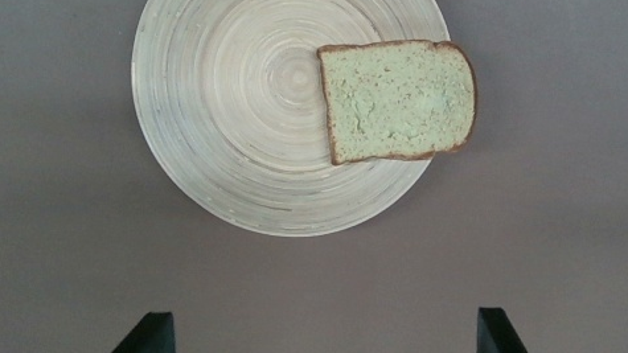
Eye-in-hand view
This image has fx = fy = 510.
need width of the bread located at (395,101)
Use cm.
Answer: 13.9 centimeters
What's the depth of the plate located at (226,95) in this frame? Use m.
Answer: 0.507 meters
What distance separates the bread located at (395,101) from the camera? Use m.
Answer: 0.474 meters
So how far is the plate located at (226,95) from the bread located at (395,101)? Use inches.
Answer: 6.6 inches
